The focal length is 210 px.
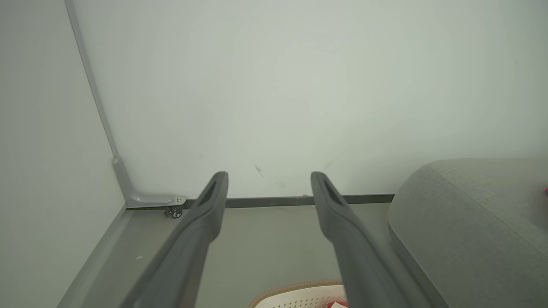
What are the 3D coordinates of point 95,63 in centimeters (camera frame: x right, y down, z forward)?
(-53.4, -29.8, 59.7)

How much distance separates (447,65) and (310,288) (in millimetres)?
824

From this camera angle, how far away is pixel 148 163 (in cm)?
76.3

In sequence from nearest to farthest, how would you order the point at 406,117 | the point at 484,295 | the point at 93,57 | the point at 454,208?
1. the point at 484,295
2. the point at 454,208
3. the point at 93,57
4. the point at 406,117

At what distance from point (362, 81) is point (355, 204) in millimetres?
541

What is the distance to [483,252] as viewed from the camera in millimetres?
397

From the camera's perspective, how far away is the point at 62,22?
496 millimetres

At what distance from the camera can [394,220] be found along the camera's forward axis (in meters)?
0.668

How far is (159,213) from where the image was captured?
0.839 m

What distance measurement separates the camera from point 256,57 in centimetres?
63.1

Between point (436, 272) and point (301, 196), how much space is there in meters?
0.521

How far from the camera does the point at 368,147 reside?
826 mm

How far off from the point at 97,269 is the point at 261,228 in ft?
1.743

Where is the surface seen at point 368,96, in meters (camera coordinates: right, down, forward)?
(0.329, -0.234, 0.719)

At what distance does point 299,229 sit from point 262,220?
0.488 ft

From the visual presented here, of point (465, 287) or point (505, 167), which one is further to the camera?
point (505, 167)

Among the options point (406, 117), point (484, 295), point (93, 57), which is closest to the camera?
point (484, 295)

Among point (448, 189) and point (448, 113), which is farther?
point (448, 113)

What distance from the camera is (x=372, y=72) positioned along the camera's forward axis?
2.229 feet

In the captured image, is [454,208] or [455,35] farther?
[455,35]

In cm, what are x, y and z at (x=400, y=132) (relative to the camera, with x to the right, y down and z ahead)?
(49.2, -11.9, 80.4)

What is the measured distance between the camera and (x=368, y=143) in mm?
816
